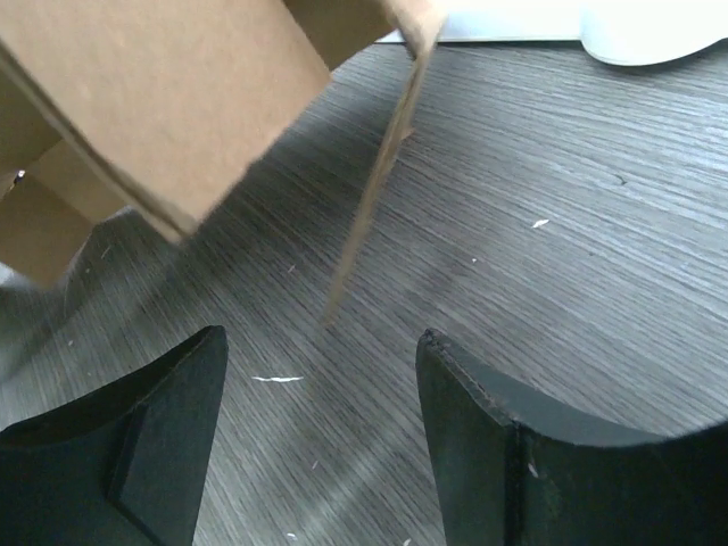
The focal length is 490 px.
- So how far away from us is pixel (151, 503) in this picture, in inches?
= 3.4
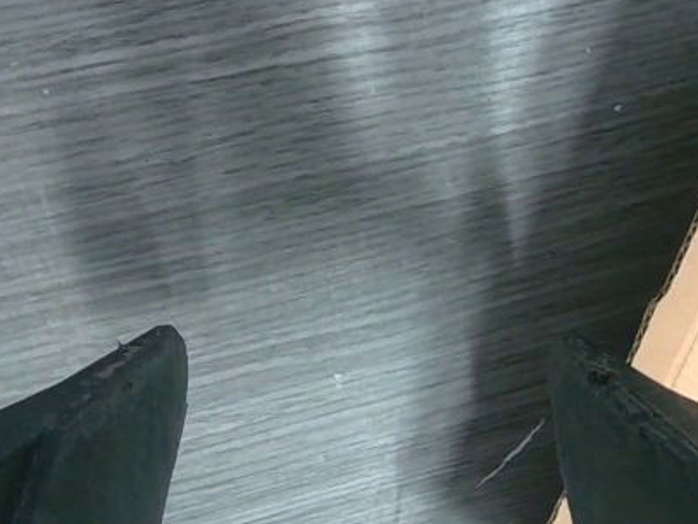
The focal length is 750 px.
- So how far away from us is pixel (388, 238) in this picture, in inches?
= 6.4
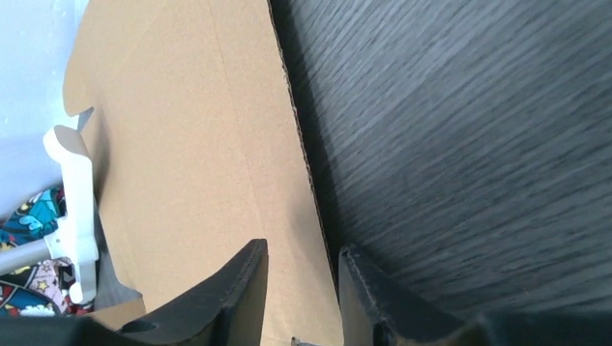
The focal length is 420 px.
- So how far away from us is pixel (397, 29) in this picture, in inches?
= 4.6
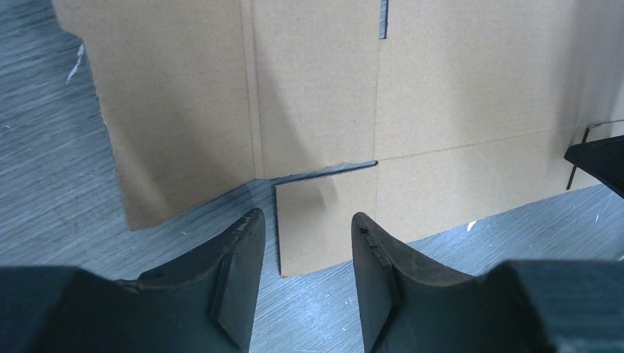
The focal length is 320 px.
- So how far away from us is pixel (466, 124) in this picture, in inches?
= 7.5
